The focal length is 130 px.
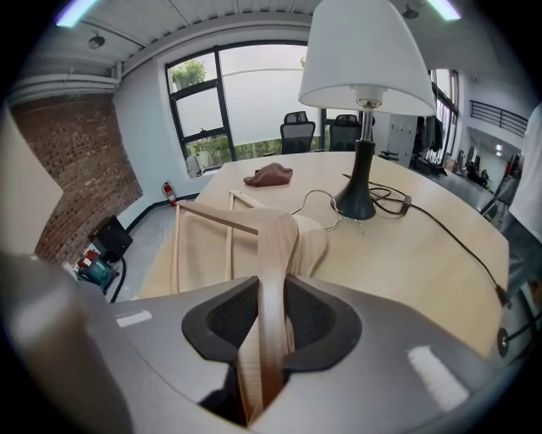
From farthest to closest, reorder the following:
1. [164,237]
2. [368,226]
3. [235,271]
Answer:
[164,237] > [368,226] > [235,271]

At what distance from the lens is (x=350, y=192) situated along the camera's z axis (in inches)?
8.87

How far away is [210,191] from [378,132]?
2.617 metres

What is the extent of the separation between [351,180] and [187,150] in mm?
2713

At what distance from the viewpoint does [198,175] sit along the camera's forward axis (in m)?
2.035

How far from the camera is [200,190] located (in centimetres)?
216.8

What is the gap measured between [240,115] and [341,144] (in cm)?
166.8

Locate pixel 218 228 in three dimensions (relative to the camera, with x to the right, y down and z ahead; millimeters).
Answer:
(-95, 25, 209)

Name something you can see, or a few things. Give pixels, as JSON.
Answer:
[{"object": "wooden hanger", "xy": [275, 246]}, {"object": "table", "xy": [424, 246]}]

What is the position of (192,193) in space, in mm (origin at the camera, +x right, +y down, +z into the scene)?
(-1525, -389, 2178)

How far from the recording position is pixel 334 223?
219 millimetres

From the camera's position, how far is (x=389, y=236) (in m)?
0.173

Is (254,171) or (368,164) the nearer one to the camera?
(368,164)

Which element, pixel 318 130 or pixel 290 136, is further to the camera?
pixel 318 130

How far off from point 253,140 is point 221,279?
2.387 meters

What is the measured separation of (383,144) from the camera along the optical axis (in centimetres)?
156.0

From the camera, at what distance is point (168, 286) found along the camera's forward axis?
0.138 metres

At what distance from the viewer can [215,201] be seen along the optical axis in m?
0.334
